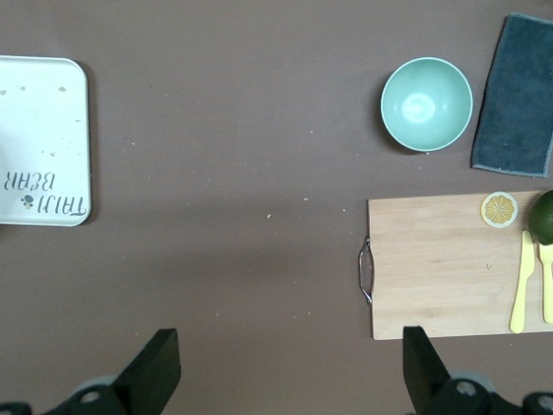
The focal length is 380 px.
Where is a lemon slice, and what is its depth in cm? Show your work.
Location: (499, 207)
Endpoints: (481, 209), (518, 209)
Apparent size = 518 - 481 = 37 px
True size ≈ 5.8 cm
Depth = focal length × true size / apparent size = 380 × 5.8 / 37 = 59.6 cm
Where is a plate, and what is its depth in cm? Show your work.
Location: (44, 131)
Endpoints: (45, 58), (45, 225)
Apparent size = 225 - 58 = 167 px
True size ≈ 26.7 cm
Depth = focal length × true size / apparent size = 380 × 26.7 / 167 = 60.8 cm
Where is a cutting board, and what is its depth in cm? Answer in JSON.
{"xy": [447, 266], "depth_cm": 61.5}
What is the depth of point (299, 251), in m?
0.629
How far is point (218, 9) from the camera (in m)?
0.585
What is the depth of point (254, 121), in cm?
60.5
